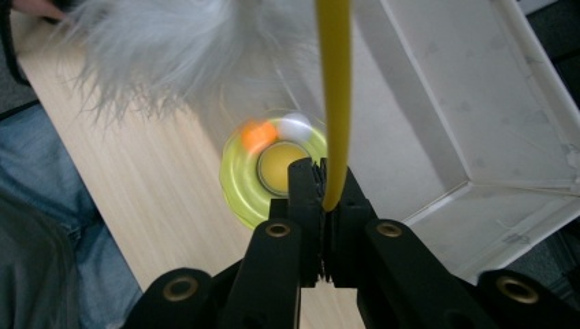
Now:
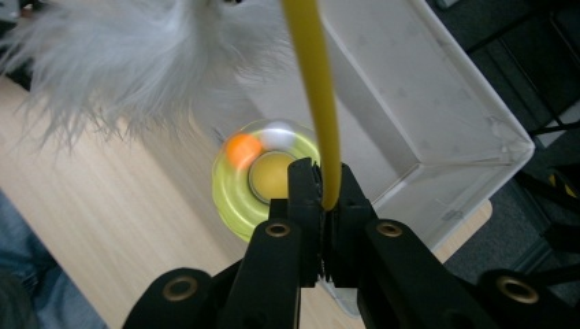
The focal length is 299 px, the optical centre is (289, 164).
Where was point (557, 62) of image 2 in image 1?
out of view
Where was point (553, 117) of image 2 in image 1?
out of view
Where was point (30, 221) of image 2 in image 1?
[84, 177]
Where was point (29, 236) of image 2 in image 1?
[79, 191]
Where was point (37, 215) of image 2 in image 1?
[91, 173]
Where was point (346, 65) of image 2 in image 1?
[410, 70]
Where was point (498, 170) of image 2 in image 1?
[570, 201]
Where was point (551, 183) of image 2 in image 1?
out of view
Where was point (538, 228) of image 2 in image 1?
[561, 267]
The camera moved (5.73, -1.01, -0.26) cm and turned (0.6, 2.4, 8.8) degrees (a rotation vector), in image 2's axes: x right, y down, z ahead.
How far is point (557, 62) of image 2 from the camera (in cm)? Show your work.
Same point in image 1: out of view, so can't triangulate
Depth ≈ 137.8 cm
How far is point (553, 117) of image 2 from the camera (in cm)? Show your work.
Same point in image 1: out of view, so can't triangulate
Depth ≈ 134.3 cm
